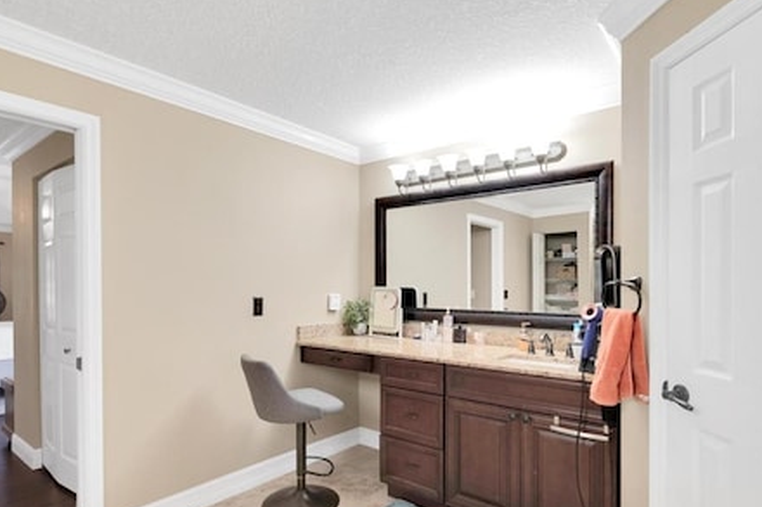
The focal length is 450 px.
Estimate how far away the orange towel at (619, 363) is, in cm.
161.1
